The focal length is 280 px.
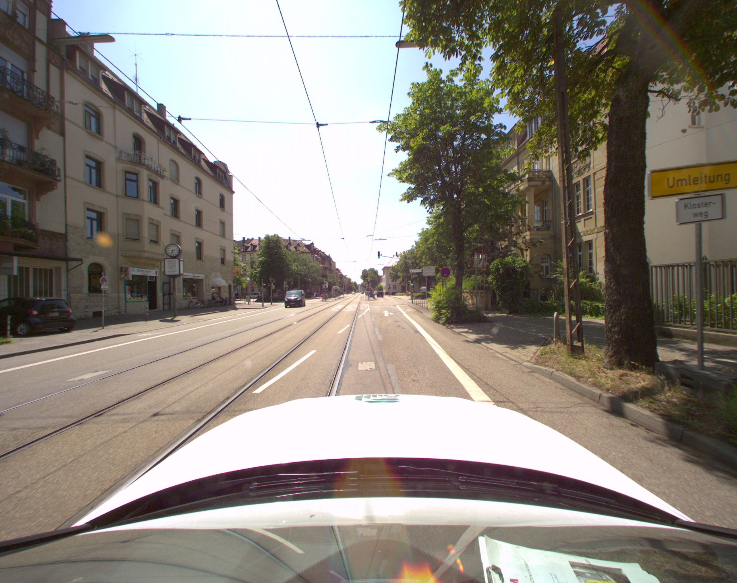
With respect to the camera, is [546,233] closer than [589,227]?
No

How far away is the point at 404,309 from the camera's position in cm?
2450

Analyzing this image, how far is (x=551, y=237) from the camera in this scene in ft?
67.2

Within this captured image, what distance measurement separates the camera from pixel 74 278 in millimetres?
16800

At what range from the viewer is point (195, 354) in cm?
706

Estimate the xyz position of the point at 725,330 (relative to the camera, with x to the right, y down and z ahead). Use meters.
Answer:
(8.51, 0.97, 6.67)

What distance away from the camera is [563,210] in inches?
224

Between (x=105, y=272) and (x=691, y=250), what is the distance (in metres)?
37.1

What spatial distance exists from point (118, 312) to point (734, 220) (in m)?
38.5

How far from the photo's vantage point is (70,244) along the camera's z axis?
1666 centimetres

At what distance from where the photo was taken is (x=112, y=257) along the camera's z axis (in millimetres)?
19378

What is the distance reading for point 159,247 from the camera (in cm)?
2245

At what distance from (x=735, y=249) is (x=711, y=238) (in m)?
1.27

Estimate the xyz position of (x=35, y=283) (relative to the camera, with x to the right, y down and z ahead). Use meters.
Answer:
(-18.45, -0.36, 15.05)

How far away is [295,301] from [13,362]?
24204mm

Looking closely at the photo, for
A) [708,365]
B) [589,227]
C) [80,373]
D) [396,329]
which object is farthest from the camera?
[589,227]

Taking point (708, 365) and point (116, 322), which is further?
point (116, 322)

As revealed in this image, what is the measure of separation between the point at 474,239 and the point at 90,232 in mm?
26048

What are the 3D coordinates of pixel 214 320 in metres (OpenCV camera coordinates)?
(-10.92, 2.05, 18.93)

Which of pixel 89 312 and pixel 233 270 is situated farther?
pixel 233 270

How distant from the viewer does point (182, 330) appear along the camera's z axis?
13380 millimetres

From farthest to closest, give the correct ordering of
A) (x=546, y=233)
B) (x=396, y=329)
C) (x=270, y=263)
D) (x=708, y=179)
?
(x=270, y=263)
(x=546, y=233)
(x=396, y=329)
(x=708, y=179)

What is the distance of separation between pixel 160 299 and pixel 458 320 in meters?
24.7
